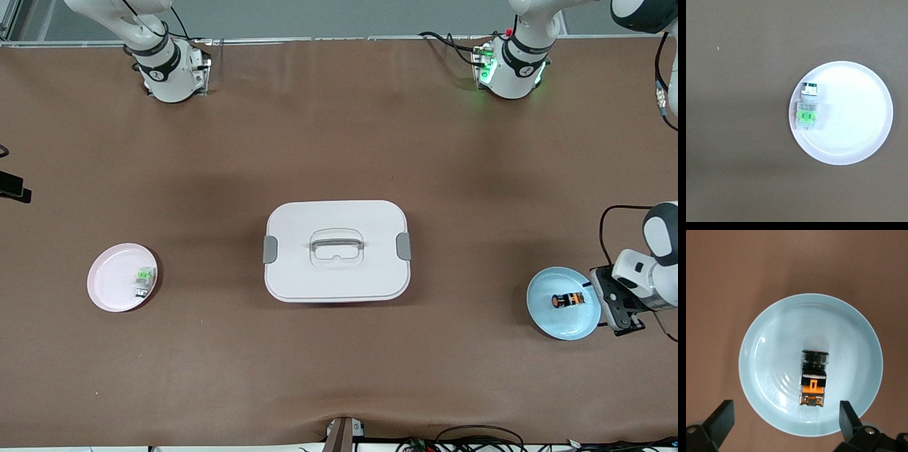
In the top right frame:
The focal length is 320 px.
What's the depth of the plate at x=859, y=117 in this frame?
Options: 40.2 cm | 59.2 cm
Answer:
59.2 cm
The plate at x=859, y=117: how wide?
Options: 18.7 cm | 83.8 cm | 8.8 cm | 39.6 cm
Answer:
18.7 cm
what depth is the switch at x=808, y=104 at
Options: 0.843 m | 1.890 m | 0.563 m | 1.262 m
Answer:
0.563 m
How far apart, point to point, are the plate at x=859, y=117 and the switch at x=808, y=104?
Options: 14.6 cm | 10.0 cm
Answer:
10.0 cm
